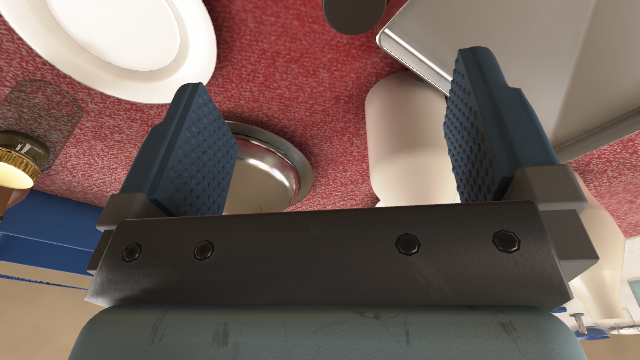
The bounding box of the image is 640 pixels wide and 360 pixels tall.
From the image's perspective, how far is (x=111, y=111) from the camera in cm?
47.1

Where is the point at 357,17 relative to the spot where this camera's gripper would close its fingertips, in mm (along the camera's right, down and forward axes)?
(15, -53, 34)

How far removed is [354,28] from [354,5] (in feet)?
0.04

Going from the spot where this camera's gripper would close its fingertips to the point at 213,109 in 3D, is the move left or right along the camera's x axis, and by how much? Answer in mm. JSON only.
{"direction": "left", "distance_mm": 46}

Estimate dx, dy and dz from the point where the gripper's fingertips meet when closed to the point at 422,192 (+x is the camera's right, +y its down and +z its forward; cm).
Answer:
(9.9, 4.2, 19.1)

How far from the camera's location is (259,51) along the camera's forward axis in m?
0.38

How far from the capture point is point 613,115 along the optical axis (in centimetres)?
44.5

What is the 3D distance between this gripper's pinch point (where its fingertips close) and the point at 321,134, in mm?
375

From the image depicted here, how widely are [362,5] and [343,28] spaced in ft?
0.05

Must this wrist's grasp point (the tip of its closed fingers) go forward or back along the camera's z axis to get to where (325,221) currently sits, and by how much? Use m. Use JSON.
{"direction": "back", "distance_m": 0.059}

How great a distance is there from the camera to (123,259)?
0.07 m

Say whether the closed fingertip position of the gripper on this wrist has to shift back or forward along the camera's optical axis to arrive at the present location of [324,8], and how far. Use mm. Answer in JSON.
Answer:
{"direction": "forward", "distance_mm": 31}

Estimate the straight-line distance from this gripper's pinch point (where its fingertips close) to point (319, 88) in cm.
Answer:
31.2

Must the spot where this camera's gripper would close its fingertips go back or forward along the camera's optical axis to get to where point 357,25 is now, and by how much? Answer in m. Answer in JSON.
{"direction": "forward", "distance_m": 0.038}

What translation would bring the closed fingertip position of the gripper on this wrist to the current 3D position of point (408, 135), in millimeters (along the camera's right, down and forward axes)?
(90, -17, 210)

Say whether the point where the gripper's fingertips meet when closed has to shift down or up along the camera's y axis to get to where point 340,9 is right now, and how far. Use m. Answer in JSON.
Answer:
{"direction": "up", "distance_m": 0.055}

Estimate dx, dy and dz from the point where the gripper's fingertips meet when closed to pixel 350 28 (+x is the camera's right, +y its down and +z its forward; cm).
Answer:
(1.2, -4.9, 3.9)

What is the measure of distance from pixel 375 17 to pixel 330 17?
2.3cm

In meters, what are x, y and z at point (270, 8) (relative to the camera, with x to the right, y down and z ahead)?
(-0.053, -0.182, 0.339)

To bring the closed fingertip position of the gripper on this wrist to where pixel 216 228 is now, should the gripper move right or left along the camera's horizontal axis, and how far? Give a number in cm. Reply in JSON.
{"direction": "left", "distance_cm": 2.7}
